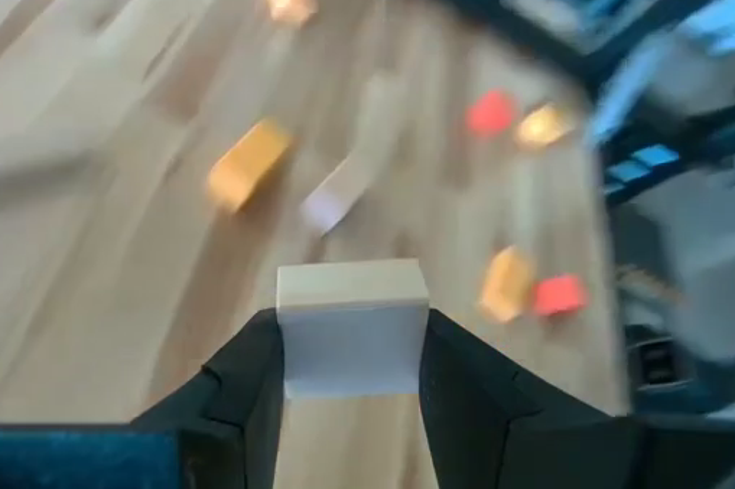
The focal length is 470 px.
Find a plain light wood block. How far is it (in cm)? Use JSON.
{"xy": [350, 325], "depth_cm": 9.6}
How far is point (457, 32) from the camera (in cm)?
59.6
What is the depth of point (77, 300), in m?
0.276
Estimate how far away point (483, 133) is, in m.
0.522
